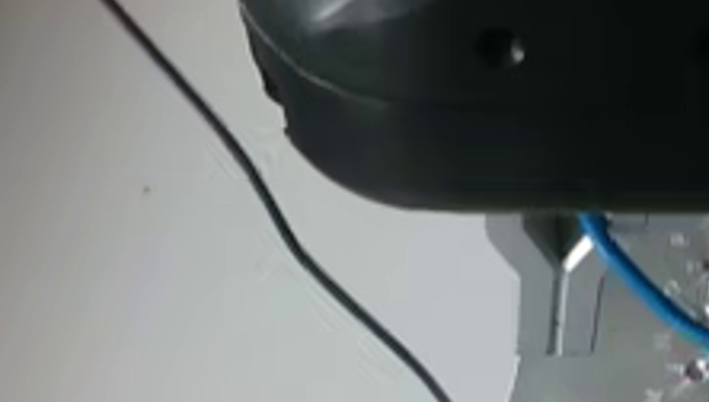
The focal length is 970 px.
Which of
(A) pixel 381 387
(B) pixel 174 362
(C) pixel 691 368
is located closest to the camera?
(C) pixel 691 368

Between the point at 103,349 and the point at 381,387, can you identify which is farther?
the point at 103,349

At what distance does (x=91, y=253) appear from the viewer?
1458 mm

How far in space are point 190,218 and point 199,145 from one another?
123mm

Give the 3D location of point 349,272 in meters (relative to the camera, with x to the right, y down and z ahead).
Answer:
(-0.007, 0.093, 1.268)

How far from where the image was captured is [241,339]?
1271 millimetres

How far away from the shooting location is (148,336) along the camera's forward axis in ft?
4.39

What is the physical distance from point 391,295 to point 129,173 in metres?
0.49

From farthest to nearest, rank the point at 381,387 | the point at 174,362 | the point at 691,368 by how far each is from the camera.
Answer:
1. the point at 174,362
2. the point at 381,387
3. the point at 691,368

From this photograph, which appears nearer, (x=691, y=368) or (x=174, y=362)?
(x=691, y=368)

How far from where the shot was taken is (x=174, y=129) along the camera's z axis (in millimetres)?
1509

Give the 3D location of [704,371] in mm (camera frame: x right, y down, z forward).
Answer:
(114, 55, 303)

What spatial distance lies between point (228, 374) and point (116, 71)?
60.7 centimetres

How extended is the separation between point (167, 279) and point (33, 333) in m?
0.22

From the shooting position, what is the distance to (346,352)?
1.20 metres

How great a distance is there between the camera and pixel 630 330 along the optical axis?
321 mm

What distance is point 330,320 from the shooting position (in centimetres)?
122.8

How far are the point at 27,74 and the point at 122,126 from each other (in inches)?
10.57

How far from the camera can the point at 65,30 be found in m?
1.74

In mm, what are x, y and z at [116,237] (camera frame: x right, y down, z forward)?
(-338, 55, 1453)

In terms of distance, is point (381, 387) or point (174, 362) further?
point (174, 362)

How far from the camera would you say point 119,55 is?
1650mm

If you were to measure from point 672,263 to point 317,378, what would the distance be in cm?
91.2
